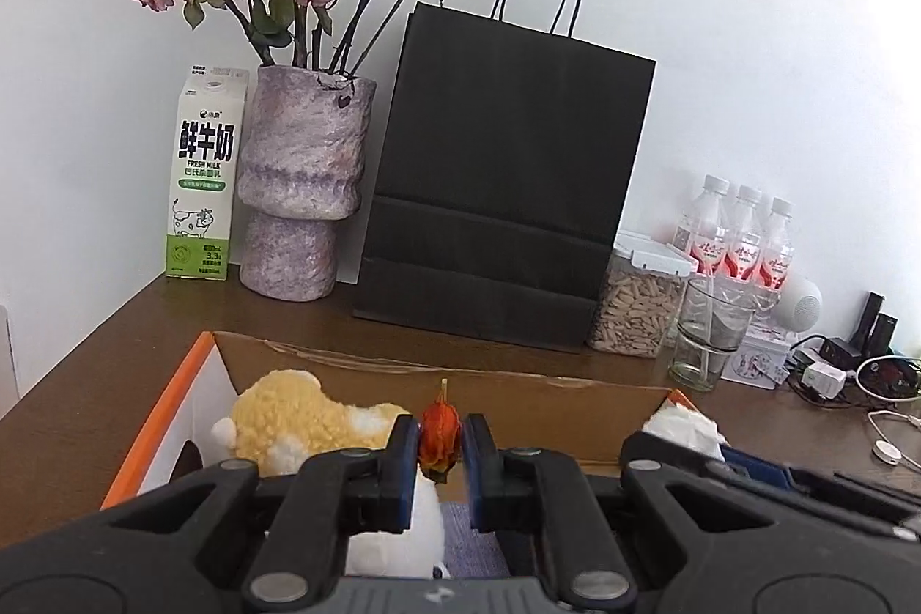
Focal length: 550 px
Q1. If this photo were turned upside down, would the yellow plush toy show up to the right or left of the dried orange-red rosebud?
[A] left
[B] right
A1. B

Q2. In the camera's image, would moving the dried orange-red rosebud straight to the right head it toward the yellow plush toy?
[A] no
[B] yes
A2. A

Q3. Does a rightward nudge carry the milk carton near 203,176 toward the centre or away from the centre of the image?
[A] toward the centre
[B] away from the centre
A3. A

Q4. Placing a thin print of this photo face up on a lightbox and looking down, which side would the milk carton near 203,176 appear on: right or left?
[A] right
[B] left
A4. B

